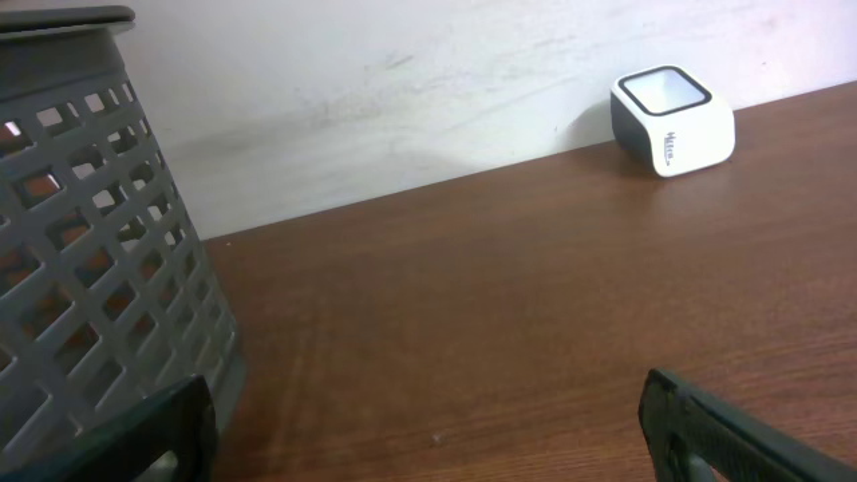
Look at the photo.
jaw tip to the basket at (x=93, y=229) distance	22 centimeters
